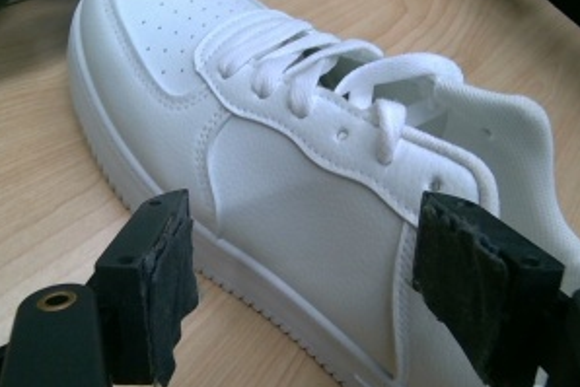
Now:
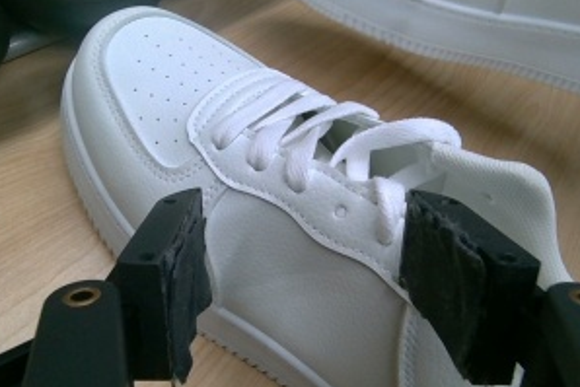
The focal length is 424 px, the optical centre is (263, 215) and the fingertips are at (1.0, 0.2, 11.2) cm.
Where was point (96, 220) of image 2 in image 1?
[99, 156]
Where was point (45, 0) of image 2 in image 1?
out of view
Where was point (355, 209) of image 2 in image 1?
[356, 131]
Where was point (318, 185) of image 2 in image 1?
[321, 110]
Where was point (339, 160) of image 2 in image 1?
[342, 92]
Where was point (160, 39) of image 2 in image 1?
out of view
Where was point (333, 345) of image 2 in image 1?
[328, 270]
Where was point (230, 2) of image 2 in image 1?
out of view
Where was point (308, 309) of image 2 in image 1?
[306, 235]
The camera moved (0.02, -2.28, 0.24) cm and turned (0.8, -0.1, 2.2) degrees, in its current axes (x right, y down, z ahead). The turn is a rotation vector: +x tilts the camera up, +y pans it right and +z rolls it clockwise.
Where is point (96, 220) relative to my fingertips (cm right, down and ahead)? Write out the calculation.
In image 1: (99, 156)
Lens distortion: small
Without the rotation = (99, 156) rotated by (-0.8, 0.1, -2.2) degrees = (98, 168)
Shift in y = 168 - 220 = -52 px
Pixels from centre = 168 - 215 = -47 px
Depth = (focal length × move down - pixels from centre × move ahead) / shift = (424 × (-2.28) - (-47) × 0.24) / (-52) = (-966.72 - (-11.28)) / (-52) = -955.44 / (-52) = 18.4 cm
Right of the camera = (x - centre x) × depth / focal length = (96 - 263) × 18.4 / 424 = -7.2 cm
Down from the camera = (y - centre y) × depth / focal length = (220 - 215) × 18.4 / 424 = 0.2 cm
From the fingertips = (right, down, depth) - fingertips = (-7.2, 0.2, 18.4) - (1.0, 0.2, 11.2) = (-8.2, 0.0, 7.2) cm
Between the fingers? no
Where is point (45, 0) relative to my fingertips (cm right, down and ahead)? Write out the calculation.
In image 1: out of view, so can't triangulate
Depth by eye ≈ 19.7 cm
Right of the camera = (x - centre x) × depth / focal length = (45 - 263) × 19.7 / 424 = -10.1 cm
Down from the camera = (y - centre y) × depth / focal length = (0 - 215) × 19.7 / 424 = -10.0 cm
From the fingertips = (right, down, depth) - fingertips = (-10.1, -10.0, 19.7) - (1.0, 0.2, 11.2) = (-11.1, -10.2, 8.5) cm
Between the fingers? no
